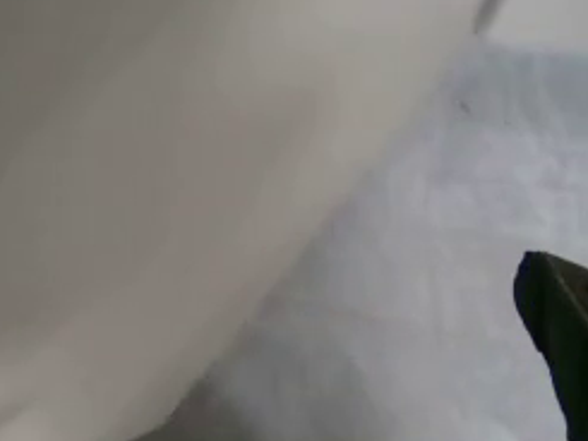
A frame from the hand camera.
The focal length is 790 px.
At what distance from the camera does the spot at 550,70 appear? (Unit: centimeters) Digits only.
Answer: 79.0
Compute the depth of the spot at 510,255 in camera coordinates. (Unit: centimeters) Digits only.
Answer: 76.7
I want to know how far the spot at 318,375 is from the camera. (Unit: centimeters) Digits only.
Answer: 75.4
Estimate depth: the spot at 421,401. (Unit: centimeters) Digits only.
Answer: 74.9
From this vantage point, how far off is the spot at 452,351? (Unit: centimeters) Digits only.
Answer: 75.7
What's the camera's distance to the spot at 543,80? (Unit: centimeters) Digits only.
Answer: 78.8
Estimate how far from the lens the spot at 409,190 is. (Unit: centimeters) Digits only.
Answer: 78.1
